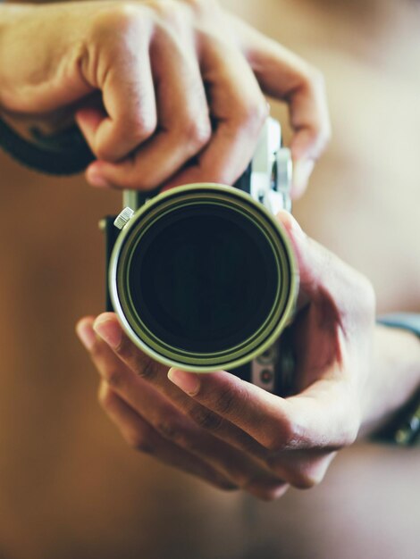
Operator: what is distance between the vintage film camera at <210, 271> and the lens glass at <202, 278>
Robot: 0.004m
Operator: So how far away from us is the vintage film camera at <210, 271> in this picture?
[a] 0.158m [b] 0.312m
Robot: b
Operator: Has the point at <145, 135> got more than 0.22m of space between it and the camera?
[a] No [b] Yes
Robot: b
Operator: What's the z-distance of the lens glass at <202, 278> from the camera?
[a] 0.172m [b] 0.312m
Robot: b
